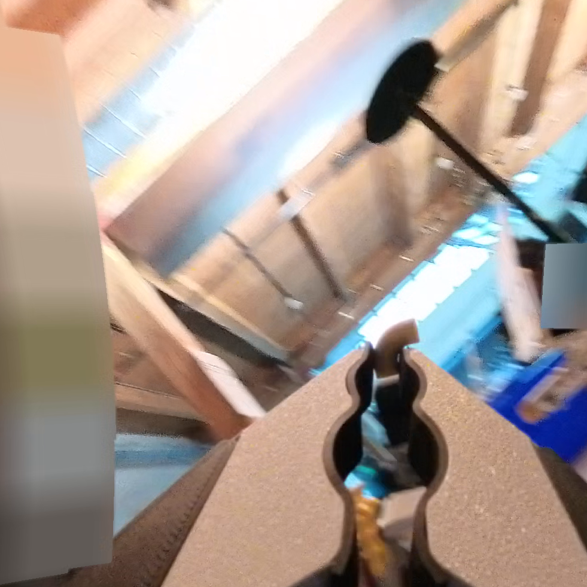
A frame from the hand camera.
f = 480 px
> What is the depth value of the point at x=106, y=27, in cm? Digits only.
293
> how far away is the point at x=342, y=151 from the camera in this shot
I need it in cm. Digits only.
477
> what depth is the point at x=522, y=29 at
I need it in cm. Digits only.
525
